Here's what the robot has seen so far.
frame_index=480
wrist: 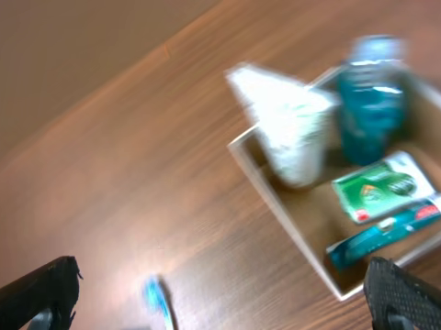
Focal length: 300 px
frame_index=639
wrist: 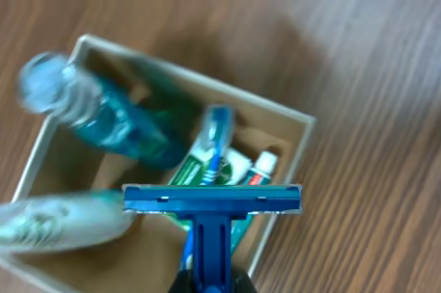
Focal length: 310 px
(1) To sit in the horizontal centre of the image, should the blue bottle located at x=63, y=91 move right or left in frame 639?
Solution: Right
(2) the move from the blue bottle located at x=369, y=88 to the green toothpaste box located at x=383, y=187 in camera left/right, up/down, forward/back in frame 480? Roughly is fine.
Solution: Right by 53 mm; down by 90 mm; forward by 76 mm
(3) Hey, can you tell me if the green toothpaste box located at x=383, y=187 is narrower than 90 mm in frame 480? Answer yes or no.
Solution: Yes
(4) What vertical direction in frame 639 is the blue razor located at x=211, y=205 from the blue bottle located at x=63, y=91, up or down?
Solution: Down
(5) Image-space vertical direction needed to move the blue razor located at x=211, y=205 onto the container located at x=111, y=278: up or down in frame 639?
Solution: Down
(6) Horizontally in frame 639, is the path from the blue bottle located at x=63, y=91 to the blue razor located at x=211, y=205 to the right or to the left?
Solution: Right
